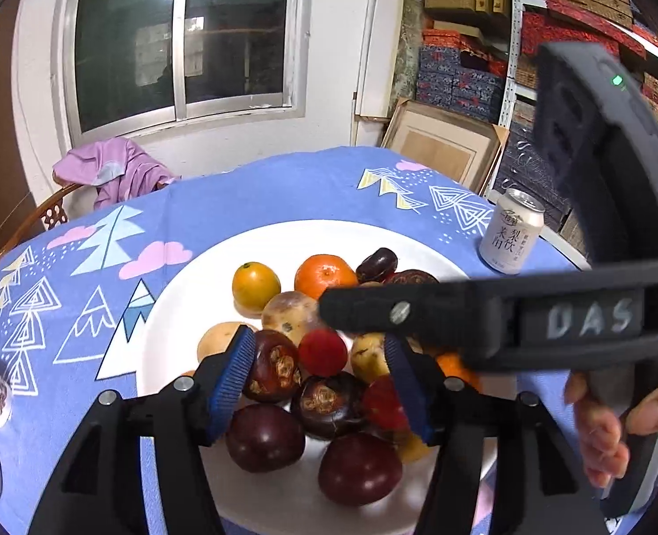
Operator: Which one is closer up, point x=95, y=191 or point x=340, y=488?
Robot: point x=340, y=488
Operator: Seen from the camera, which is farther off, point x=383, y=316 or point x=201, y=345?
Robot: point x=201, y=345
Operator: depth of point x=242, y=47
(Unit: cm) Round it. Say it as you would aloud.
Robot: ninety-three centimetres
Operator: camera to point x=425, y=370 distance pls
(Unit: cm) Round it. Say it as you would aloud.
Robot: eight centimetres
